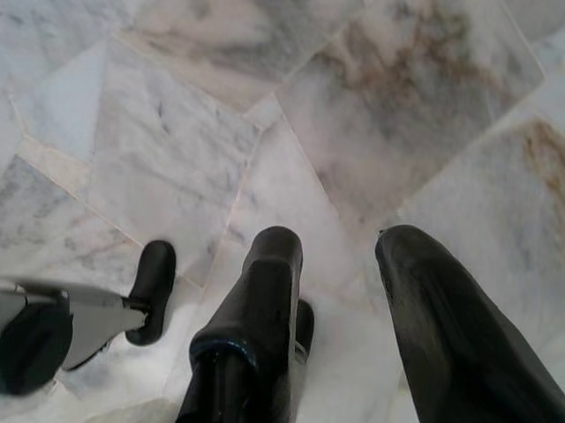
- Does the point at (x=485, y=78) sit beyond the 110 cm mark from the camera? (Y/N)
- N
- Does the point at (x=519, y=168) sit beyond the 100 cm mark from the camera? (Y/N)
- N
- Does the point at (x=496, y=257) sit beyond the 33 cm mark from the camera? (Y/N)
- Y
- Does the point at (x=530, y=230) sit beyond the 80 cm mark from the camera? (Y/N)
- N
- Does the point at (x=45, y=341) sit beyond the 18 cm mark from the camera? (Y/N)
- Y
